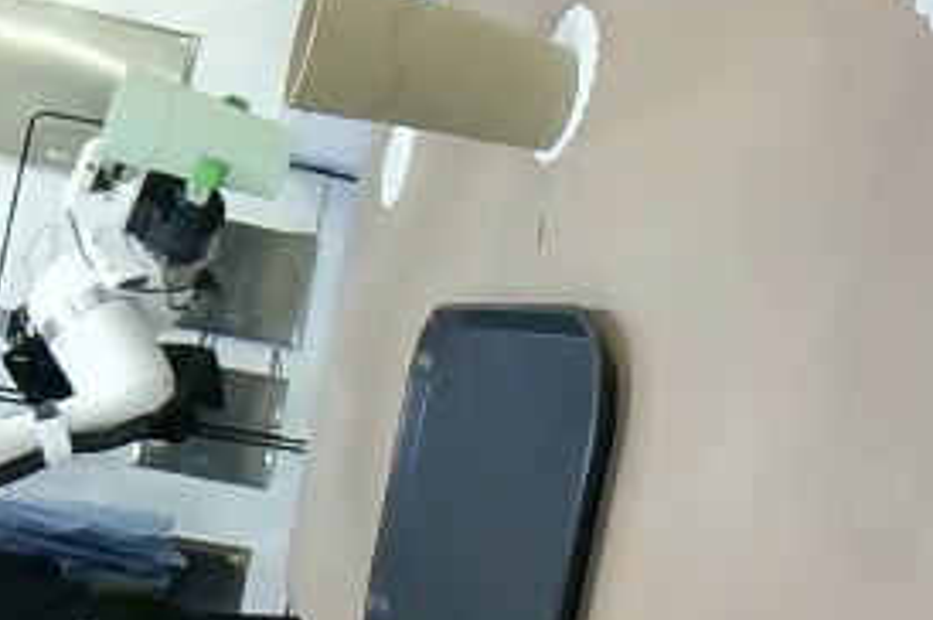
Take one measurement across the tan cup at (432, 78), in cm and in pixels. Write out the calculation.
Physical span ≈ 7.1 cm
Opposite edges: (423, 126), (447, 3)
Span in pixels = √((447 - 423)² + (126 - 3)²) = 125 px
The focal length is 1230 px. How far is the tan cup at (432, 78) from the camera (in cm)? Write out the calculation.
Distance from the camera = focal length × physical span / span in pixels = 1230 × 7.1 / 125 = 69.9 cm
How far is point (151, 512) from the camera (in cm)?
435.3
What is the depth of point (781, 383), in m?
0.434
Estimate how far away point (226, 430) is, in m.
4.409
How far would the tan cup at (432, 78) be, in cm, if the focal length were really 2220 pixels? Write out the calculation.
Distance from the camera = focal length × physical span / span in pixels = 2220 × 7.1 / 125 = 126.1 cm
